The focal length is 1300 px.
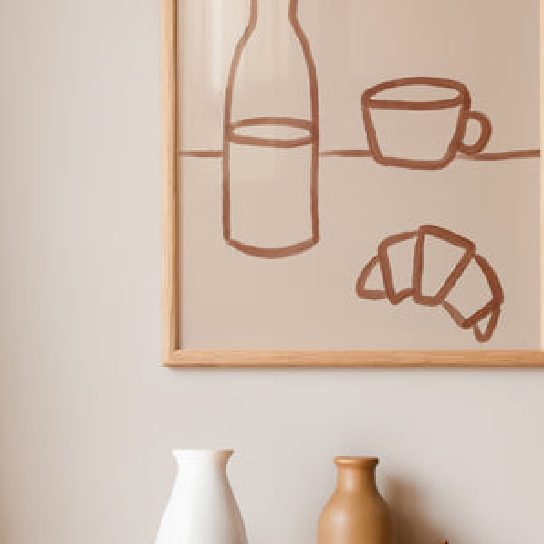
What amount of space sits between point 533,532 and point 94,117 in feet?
3.21

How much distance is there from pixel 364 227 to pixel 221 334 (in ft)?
0.94

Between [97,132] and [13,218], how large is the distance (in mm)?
196

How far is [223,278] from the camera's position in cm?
209

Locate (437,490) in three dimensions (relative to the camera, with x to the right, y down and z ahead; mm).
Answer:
(266, 352, 2109)

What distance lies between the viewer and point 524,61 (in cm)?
210

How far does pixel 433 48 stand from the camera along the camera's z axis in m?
2.10

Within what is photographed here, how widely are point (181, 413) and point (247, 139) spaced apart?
0.46m

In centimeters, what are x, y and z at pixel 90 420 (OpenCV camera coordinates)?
(-30, 24, 211)

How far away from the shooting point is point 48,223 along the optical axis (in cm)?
211

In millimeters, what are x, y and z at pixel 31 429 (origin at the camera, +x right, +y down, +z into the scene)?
(-391, 257, 2106)

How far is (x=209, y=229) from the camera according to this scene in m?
2.09

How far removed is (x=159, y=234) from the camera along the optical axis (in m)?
2.11

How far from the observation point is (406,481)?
6.93 feet

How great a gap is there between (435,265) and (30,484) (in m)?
0.75

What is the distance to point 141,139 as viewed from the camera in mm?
2107

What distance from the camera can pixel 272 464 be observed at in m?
2.11

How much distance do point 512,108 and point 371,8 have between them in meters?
0.28
